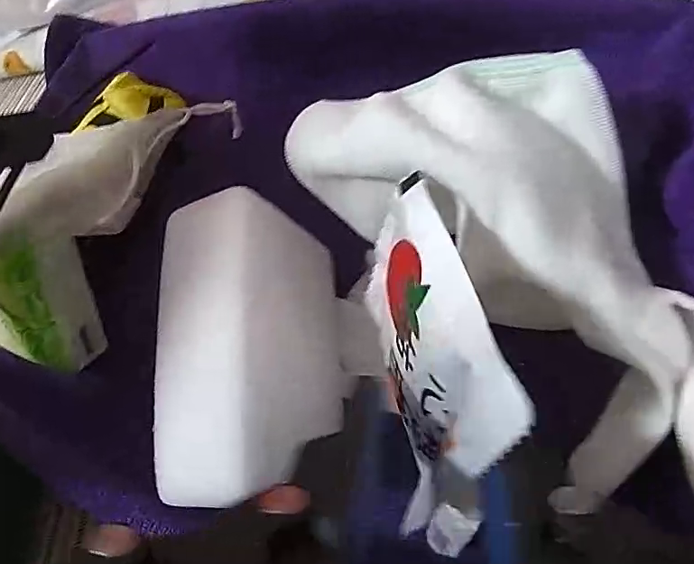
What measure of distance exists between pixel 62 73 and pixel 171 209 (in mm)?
135

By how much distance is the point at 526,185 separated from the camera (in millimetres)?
112

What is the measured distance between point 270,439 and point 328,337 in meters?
0.038

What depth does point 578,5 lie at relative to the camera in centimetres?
16.8

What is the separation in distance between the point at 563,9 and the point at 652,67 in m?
0.040

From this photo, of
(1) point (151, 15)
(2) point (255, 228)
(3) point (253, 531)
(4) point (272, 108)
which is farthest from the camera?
(1) point (151, 15)

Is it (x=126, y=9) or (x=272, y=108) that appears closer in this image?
(x=272, y=108)

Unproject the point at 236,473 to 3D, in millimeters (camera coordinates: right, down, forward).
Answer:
(-25, 41, 115)

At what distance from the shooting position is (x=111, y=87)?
0.255m

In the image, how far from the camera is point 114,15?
0.283 m

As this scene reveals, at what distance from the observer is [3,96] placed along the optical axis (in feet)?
1.269

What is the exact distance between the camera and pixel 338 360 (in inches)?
5.92

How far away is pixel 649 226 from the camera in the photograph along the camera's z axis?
0.140 meters

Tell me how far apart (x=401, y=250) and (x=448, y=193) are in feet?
0.056

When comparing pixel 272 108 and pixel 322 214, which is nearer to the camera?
pixel 322 214

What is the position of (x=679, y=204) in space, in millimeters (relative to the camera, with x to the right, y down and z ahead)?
(93, -21, 136)

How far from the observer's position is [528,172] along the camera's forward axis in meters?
0.113

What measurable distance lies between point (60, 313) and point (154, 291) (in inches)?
1.62

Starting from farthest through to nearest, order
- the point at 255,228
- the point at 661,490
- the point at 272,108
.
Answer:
1. the point at 272,108
2. the point at 255,228
3. the point at 661,490

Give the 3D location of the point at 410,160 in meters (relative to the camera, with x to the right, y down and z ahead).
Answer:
(0.014, -0.028, 0.125)

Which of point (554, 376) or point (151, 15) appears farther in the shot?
point (151, 15)

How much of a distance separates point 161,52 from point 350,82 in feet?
0.361

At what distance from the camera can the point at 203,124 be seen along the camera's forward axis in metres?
0.247
